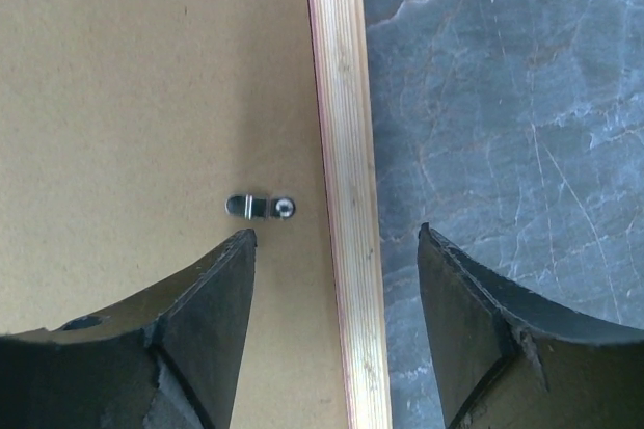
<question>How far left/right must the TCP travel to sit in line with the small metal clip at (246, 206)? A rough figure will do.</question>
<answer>Left: 30 millimetres</answer>
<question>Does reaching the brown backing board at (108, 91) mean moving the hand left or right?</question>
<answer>Left</answer>
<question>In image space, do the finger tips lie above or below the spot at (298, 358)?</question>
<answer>Above</answer>
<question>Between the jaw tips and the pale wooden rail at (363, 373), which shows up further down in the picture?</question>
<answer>The pale wooden rail at (363, 373)</answer>
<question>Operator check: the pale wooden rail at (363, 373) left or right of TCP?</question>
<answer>Right</answer>
